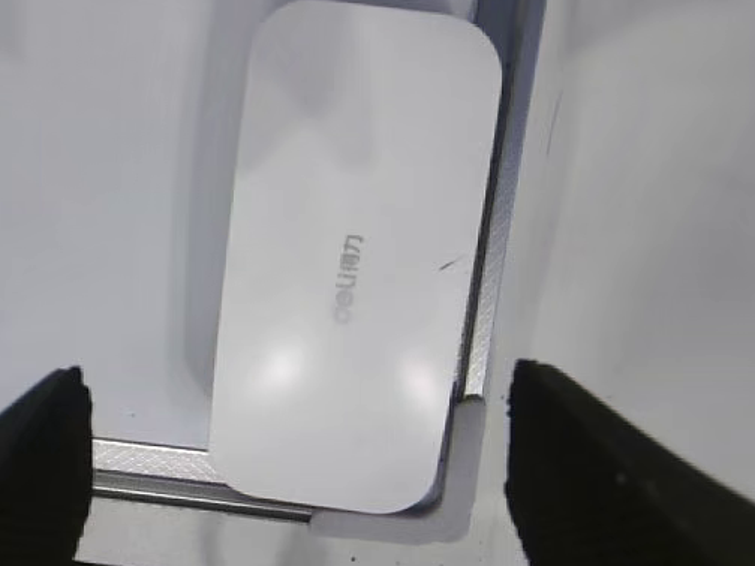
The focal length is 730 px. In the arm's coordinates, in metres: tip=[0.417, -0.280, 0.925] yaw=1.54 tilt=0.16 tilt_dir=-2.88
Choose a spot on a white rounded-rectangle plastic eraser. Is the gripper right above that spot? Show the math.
White rounded-rectangle plastic eraser: pixel (348, 258)
Going straight down, the gripper lands at: (302, 293)
Gap right in the picture ≈ 0.011 m
Gap up in the picture ≈ 0.009 m
Picture right, in the arm's axes = (cos(yaw), sin(yaw)) = (cos(1.54), sin(1.54)) = (0.031, 1.000)
Picture up, in the arm's axes = (-sin(yaw), cos(yaw)) = (-1.000, 0.031)
Move = gap right × picture right + gap up × picture up = 0.011 × (0.031, 1.000) + 0.009 × (-1.000, 0.031) = (-0.009, 0.011) m
Goal = tip + move = (0.417, -0.280) + (-0.009, 0.011) = (0.408, -0.269) m
Length of the move = √((-0.009)² + 0.011²) = 0.014 m
Lined up (within 0.02 m)? 0.014 < 0.02, so yes
